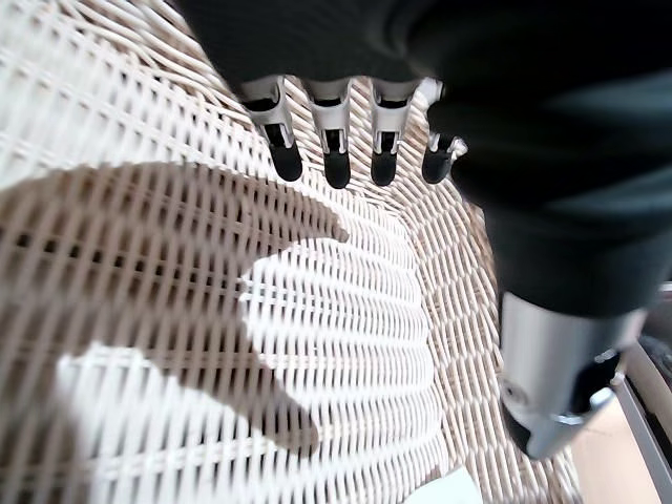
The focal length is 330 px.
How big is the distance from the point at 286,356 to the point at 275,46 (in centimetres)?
12.2

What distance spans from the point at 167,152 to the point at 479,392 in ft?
0.741

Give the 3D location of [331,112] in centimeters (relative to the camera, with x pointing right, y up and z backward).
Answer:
(-0.4, 5.5, -11.5)

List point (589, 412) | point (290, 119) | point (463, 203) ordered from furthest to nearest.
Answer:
point (463, 203) → point (290, 119) → point (589, 412)

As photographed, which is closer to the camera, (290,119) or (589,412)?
(589,412)

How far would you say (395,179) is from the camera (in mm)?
247

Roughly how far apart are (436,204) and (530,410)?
0.212 meters

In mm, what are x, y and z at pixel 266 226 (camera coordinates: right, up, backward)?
(-40, 23, -169)

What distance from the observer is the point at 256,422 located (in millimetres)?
133

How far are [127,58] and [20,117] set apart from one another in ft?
0.183

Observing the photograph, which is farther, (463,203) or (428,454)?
(463,203)

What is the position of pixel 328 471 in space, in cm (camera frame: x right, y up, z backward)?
(-0.7, -9.2, -15.0)

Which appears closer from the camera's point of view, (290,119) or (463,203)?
(290,119)

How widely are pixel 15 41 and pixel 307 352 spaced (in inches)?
6.41

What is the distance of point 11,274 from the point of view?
9.4 centimetres

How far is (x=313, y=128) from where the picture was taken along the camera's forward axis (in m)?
0.201

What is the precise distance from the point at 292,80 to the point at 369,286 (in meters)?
0.127

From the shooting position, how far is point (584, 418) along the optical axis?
0.075 metres

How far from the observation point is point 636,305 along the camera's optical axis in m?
0.056

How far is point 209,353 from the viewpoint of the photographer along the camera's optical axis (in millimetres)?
128

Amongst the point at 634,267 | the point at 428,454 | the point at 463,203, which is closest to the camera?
the point at 634,267

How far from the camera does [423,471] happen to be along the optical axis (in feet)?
0.630

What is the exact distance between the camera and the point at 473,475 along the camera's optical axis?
8.15 inches
